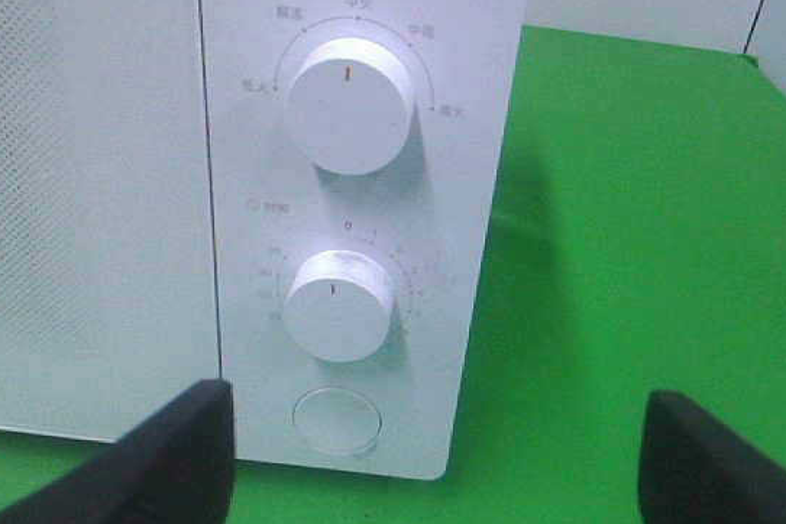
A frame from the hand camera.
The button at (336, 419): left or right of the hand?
left
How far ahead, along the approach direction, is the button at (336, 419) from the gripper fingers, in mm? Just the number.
142
